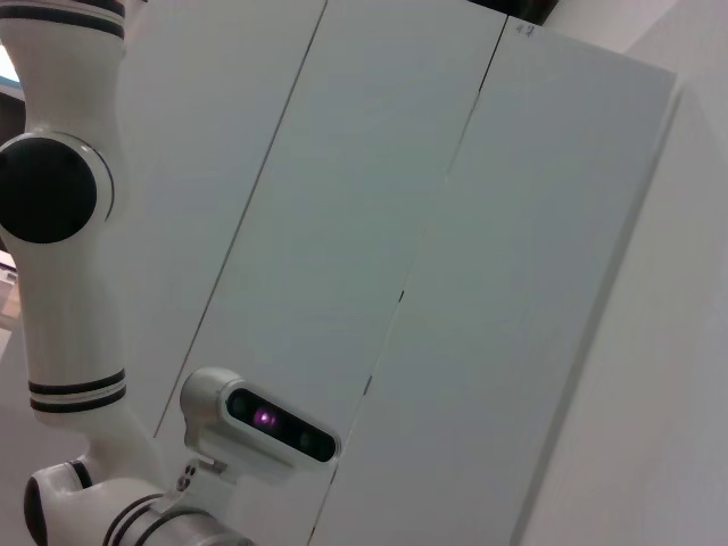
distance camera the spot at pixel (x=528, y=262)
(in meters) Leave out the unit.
1.36
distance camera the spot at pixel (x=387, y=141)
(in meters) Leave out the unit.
1.40
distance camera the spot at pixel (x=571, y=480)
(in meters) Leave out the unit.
1.17
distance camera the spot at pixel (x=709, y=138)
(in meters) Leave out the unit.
1.14
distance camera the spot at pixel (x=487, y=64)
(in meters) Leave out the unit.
1.41
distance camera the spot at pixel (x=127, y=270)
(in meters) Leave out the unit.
1.38
